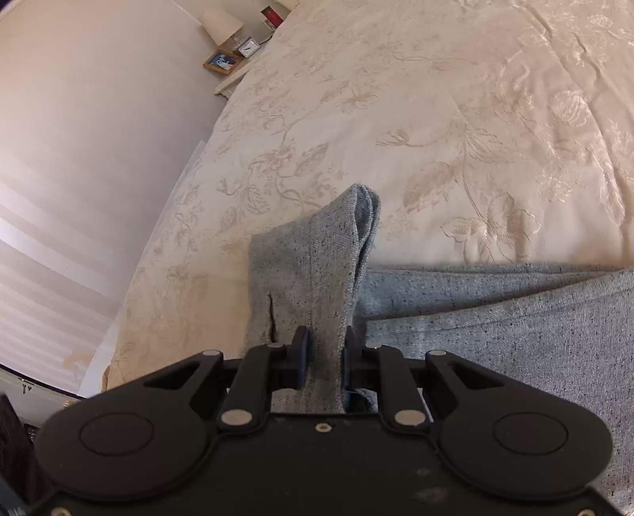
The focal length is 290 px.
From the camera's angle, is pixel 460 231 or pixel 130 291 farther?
pixel 130 291

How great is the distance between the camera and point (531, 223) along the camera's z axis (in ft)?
0.636

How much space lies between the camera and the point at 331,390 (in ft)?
0.409

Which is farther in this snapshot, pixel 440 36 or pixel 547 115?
pixel 440 36

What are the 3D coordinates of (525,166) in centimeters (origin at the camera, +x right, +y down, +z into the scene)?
(18.0, -8.7, 21.1)

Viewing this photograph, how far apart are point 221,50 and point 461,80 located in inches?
68.71

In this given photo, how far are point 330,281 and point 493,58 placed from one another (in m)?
0.385

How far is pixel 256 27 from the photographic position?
1.323m

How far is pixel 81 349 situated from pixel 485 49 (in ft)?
6.133

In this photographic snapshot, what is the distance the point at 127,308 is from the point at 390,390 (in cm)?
77.2

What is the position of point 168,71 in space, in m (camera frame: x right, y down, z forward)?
(-0.886, -1.085, 1.233)

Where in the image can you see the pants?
(317, 278)

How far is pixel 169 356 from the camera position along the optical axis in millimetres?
421

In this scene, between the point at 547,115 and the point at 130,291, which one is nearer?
the point at 547,115

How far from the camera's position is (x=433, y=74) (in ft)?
1.085

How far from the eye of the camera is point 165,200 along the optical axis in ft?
4.376

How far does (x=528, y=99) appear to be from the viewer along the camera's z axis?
0.750ft

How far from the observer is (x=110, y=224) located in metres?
1.107
